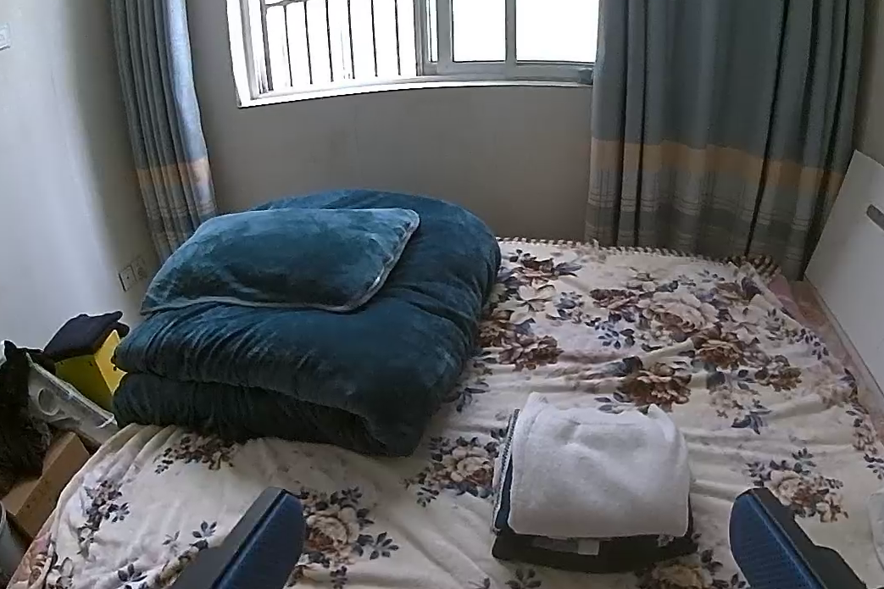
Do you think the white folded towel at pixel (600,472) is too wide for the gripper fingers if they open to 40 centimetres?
No
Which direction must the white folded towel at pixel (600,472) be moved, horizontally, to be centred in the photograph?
Left
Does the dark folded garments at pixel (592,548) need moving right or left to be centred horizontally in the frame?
Left
